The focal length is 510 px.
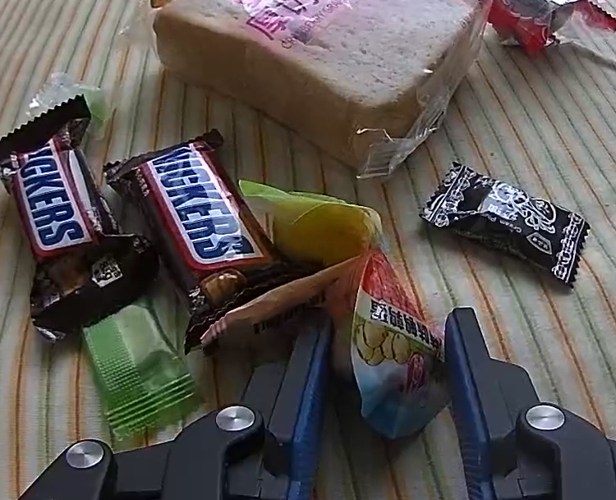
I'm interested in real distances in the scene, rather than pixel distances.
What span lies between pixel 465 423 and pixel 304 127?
0.109 metres

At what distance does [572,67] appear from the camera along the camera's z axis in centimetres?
19.5

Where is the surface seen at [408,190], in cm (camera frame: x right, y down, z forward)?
(3.2, -1.9, 15.7)

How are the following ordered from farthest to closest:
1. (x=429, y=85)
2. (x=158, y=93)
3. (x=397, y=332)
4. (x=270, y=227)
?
(x=158, y=93)
(x=429, y=85)
(x=270, y=227)
(x=397, y=332)

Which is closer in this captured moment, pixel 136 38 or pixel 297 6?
pixel 297 6

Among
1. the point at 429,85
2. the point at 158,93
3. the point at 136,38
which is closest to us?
the point at 429,85

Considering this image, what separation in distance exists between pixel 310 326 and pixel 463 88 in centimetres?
12.5

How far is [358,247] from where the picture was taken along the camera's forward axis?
11.8 centimetres

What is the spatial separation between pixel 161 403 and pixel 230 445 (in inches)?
1.85

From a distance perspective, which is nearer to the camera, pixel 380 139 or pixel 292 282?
pixel 292 282

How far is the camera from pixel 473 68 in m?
0.192

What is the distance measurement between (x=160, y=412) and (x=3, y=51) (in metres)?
0.200

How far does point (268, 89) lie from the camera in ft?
0.520

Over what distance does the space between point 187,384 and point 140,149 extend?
8.8 cm

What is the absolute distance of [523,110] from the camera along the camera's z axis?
0.178 meters

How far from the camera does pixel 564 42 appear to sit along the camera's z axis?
206 millimetres

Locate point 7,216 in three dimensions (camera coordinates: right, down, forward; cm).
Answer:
(-10.4, -0.8, 15.2)

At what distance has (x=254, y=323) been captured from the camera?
0.371 feet

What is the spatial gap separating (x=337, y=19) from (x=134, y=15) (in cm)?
12.0

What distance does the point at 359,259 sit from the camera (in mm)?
113

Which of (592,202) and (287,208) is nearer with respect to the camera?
(287,208)

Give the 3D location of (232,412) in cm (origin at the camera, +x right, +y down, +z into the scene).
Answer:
(-1.3, 2.8, 8.3)

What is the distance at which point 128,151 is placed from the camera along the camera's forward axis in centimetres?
16.7
